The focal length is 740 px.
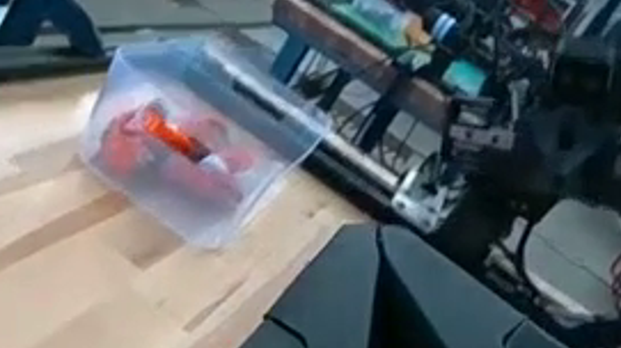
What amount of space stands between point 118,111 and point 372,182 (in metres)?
0.36

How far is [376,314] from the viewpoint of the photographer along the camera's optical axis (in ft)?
0.27

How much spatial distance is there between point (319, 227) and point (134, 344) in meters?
0.29

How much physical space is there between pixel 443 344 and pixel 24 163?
442 mm

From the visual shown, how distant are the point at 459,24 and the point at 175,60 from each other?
3.680 ft

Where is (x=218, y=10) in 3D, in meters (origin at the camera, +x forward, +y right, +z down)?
(5.024, -0.625, -1.122)

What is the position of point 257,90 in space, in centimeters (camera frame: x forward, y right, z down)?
(67.6, -4.8, -7.7)

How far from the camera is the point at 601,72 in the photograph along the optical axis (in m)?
0.55

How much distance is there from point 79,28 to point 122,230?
0.24m

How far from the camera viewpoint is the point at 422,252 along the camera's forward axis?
0.10m

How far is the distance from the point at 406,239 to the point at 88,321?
31.2 cm

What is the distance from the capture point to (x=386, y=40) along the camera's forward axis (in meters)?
1.99

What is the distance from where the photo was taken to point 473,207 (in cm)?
73.5

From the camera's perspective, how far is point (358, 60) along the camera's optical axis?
70.45 inches

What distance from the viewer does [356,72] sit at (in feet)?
5.89

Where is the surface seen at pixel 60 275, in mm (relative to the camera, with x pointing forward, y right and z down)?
(395, -132, 53)

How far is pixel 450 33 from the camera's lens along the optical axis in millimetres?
1621

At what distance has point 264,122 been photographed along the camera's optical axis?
0.68 metres
